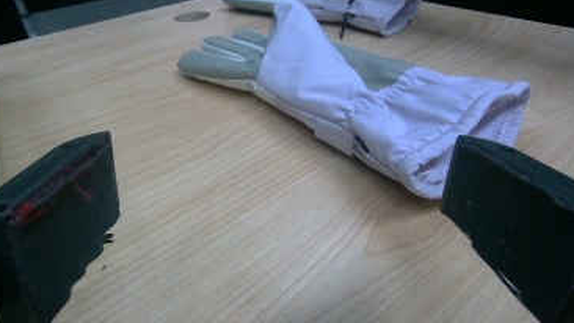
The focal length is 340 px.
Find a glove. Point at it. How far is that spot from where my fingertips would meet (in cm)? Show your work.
Where the fingertips would meet: pixel (276, 157), depth ≈ 11.4 cm
Glove: pixel (375, 7), depth ≈ 35.2 cm
Forward = object depth − fingertip depth = 35.2 − 11.4 = 23.8 cm
Right of the fingertips ≈ 12.3 cm
Down from the fingertips ≈ -14.1 cm
Straight-line distance = √(forward² + right² + down²) = √(23.8² + 12.3² + (-14.1)²) = 30.3 cm
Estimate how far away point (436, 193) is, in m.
0.158
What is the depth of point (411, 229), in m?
0.158
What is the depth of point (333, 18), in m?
0.387
